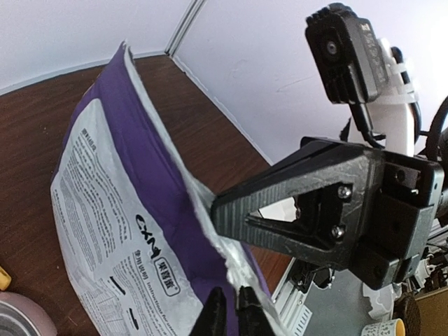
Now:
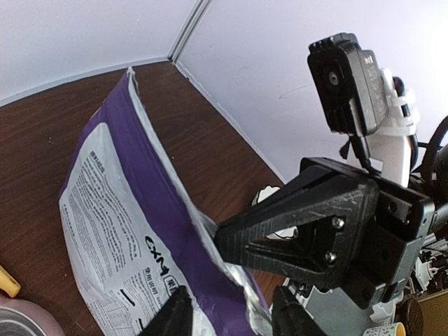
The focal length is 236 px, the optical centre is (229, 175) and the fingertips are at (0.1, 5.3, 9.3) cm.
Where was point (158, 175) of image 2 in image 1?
[152, 144]
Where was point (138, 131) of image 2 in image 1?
[132, 100]
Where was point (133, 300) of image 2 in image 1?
[123, 288]
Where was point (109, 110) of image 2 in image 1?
[103, 83]
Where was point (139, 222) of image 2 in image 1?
[130, 200]
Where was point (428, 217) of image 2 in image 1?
[439, 183]
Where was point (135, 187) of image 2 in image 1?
[127, 161]
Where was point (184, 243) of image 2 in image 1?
[177, 220]
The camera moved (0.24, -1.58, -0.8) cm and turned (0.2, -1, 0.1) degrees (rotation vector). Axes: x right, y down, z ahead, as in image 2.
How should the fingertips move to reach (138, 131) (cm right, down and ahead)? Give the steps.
In image 1: (132, 100)
Lens distortion: too large to triangulate
Depth by eye ≈ 12.4 cm
Right of the camera ≈ -5.1 cm
Down from the camera ≈ -2.5 cm
Offset = (right, down, depth) − fingertips = (-5.1, -2.5, 12.4) − (0.1, 5.3, 9.3) = (-5.2, -7.8, 3.1) cm
Between the fingers? no
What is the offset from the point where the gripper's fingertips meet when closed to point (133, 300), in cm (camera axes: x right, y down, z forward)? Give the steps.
In image 1: (123, 288)
Lens distortion: too large to triangulate
Depth by eye ≈ 14.5 cm
Right of the camera ≈ -7.0 cm
Down from the camera ≈ 9.1 cm
Offset = (right, down, depth) − fingertips = (-7.0, 9.1, 14.5) − (0.1, 5.3, 9.3) = (-7.1, 3.8, 5.2) cm
Between the fingers? no
